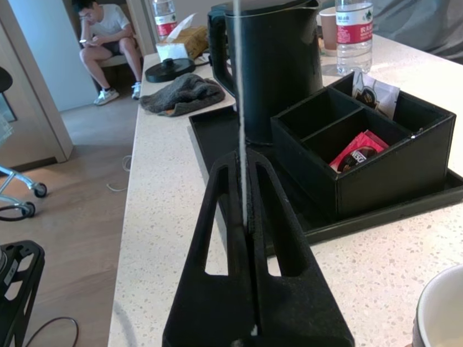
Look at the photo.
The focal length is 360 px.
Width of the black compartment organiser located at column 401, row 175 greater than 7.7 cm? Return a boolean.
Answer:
True
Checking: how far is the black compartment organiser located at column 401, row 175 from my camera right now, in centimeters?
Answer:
32.8 cm, roughly.
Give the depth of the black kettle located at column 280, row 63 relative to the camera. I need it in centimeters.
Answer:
Roughly 45.5 cm from the viewpoint.
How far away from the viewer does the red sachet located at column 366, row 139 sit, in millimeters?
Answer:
The camera is 372 mm from the red sachet located at column 366, row 139.
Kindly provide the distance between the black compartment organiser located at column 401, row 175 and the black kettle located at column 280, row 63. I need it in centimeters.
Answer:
They're about 21.1 cm apart.
